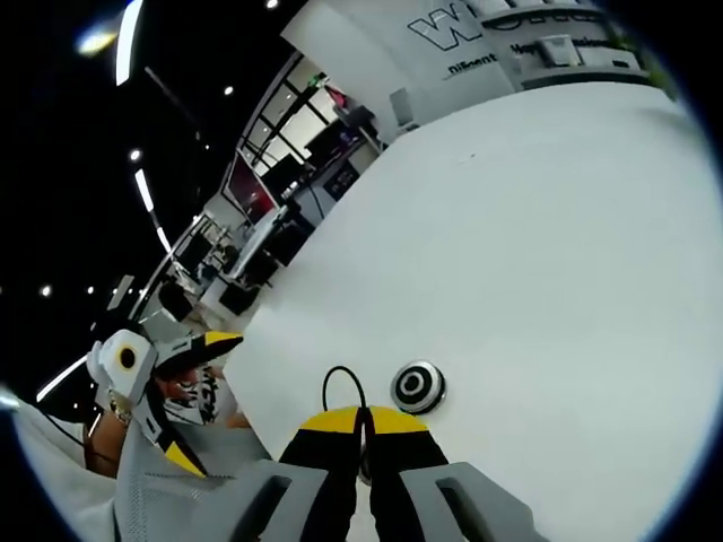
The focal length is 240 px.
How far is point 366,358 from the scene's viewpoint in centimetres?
24.3

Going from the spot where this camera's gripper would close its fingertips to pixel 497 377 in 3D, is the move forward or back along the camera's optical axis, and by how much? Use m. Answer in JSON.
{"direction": "forward", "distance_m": 0.020}

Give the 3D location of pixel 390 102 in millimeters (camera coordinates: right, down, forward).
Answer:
(241, -1725, 1717)

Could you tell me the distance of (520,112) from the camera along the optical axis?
1.326ft

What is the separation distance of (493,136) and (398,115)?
73.28 inches

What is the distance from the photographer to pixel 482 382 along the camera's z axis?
0.497 ft

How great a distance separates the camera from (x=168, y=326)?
381.6cm

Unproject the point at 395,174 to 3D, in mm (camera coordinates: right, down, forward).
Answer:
(86, -309, 595)

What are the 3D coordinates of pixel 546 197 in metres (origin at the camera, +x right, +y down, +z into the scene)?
(0.218, -0.109, 0.210)

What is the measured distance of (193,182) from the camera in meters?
3.33

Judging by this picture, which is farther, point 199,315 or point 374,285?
point 199,315

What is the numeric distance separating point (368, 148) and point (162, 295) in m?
3.58

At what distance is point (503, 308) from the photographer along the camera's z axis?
0.18 m

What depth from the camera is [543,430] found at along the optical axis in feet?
0.32

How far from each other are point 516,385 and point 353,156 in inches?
93.74

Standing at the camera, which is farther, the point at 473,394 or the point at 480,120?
the point at 480,120

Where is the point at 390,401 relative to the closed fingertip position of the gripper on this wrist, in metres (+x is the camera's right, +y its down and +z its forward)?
(0.019, 0.038, 0.066)

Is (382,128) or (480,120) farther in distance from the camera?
(382,128)

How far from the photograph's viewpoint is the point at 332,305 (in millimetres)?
355

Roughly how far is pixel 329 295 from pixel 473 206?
10.16 inches

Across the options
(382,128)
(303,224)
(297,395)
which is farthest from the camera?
(382,128)

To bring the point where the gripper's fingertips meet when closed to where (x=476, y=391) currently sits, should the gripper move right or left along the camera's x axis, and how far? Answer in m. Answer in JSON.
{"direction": "right", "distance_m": 0.078}

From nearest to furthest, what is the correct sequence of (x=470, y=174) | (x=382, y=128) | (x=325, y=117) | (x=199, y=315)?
1. (x=470, y=174)
2. (x=382, y=128)
3. (x=325, y=117)
4. (x=199, y=315)

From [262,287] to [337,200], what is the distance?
2.19m

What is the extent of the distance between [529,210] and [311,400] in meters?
0.34

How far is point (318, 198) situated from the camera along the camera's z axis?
6.409 ft

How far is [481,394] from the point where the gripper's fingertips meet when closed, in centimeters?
8.5
